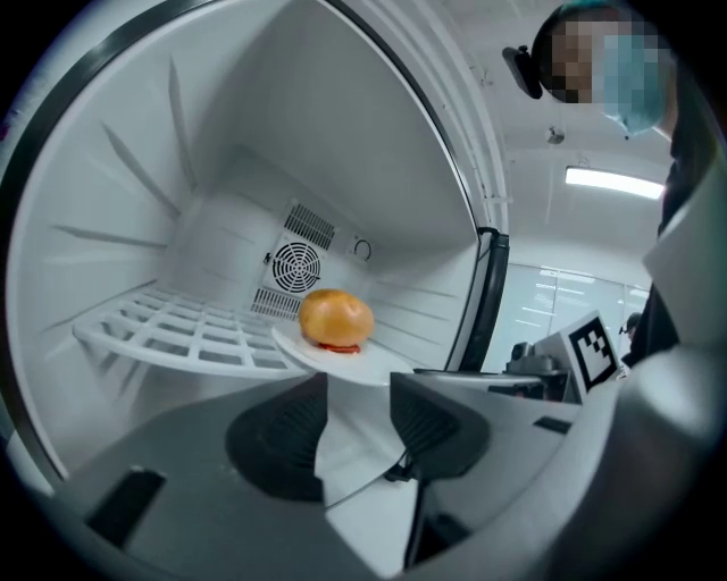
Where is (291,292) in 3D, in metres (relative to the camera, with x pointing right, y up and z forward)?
(-0.117, -0.002, 0.265)

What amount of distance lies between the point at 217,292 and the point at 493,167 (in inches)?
87.67

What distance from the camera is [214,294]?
190 millimetres

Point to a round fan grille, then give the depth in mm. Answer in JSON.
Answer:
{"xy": [297, 269], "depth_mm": 261}

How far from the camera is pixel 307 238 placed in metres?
0.27

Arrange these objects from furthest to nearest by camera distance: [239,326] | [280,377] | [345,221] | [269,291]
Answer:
[345,221] → [269,291] → [239,326] → [280,377]

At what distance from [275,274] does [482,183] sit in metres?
2.25

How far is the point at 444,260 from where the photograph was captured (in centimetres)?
28.7

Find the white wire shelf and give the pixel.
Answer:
(183, 335)

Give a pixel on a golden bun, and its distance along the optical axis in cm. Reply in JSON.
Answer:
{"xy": [335, 318], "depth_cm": 13.6}

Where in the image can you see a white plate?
(361, 367)

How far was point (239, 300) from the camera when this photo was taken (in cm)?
21.5

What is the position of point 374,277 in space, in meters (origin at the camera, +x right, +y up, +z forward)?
(0.023, 0.030, 0.379)

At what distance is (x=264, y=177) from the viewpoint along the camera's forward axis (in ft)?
0.67

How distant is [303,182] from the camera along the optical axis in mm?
238

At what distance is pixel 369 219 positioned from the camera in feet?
1.00

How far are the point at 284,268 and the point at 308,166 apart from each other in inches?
6.09

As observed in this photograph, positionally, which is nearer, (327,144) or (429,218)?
(327,144)

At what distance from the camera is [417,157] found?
15.0 cm

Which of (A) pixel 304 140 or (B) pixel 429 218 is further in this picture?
(B) pixel 429 218

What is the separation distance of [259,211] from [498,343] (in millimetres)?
3145
